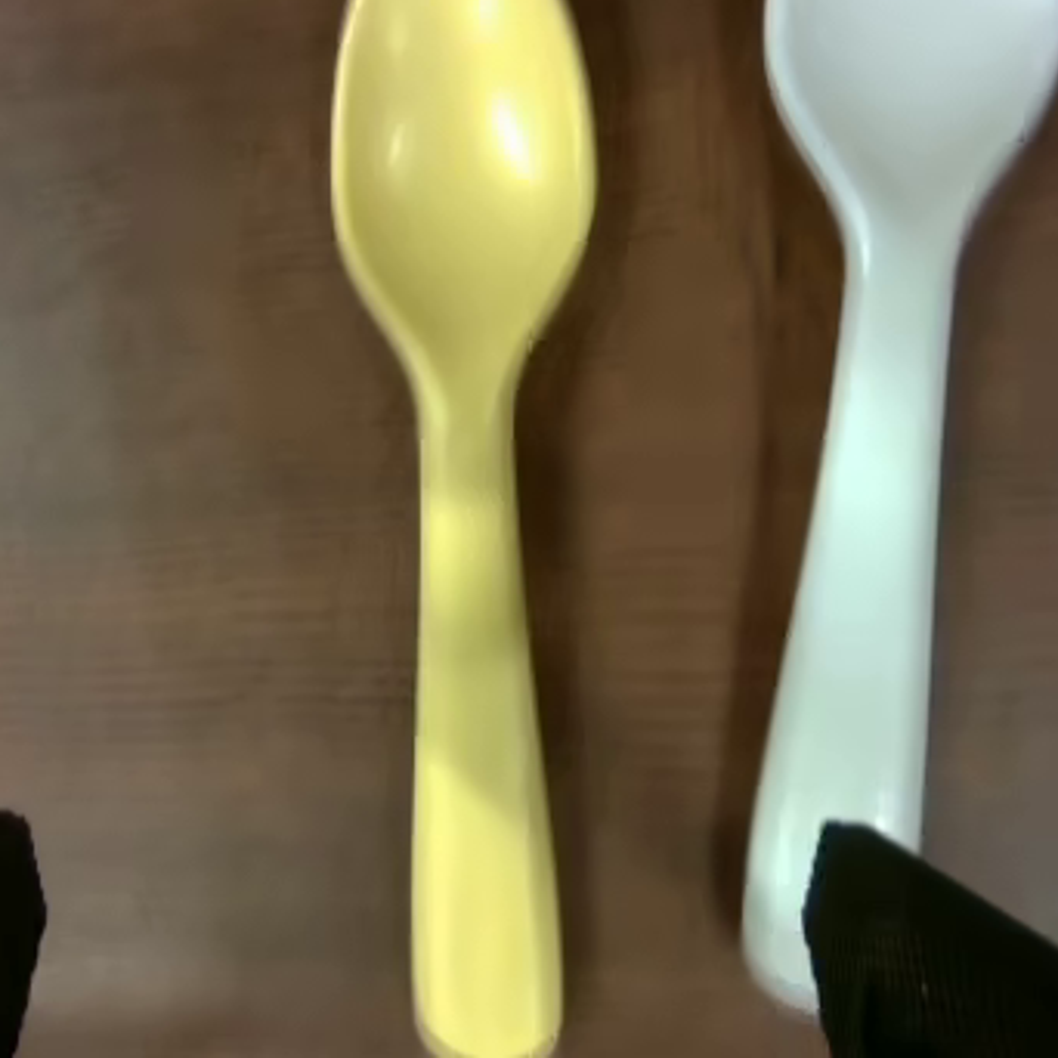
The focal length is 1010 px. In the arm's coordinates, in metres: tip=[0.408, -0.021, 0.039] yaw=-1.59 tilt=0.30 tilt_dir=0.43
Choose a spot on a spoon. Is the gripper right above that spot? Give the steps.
Spoon: pixel (914, 26)
Spot straight below the gripper: (463, 702)
Offset right in the image ≈ 0.050 m
Offset up in the image ≈ 0.085 m
Image right, in the arm's axes = (cos(yaw), sin(yaw)) = (cos(-1.59), sin(-1.59)) = (-0.019, -1.000)
Image up, in the arm's axes = (-sin(yaw), cos(yaw)) = (1.000, -0.019)
Move = offset right × image right + offset up × image up = 0.050 × (-0.019, -1.000) + 0.085 × (1.000, -0.019) = (0.084, -0.052) m
Goal = tip + move = (0.408, -0.021) + (0.084, -0.052) = (0.492, -0.073) m
Distance to move = √(0.084² + (-0.052)²) = 0.099 m
Lined up (within 0.02 m)? 0.099 ≥ 0.02, so no
